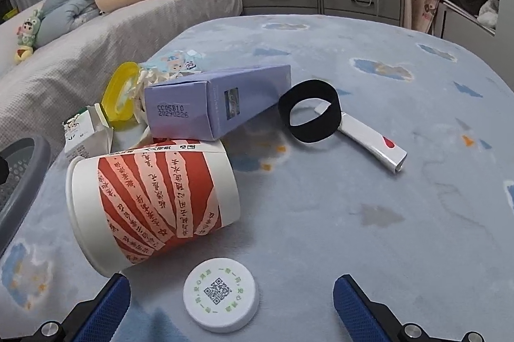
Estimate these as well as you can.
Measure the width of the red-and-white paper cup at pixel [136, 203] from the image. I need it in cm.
5.4 cm

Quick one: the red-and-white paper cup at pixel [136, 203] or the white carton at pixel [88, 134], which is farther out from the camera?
the white carton

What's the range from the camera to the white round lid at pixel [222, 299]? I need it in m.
0.123 m

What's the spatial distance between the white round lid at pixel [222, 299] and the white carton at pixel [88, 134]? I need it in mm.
195 mm

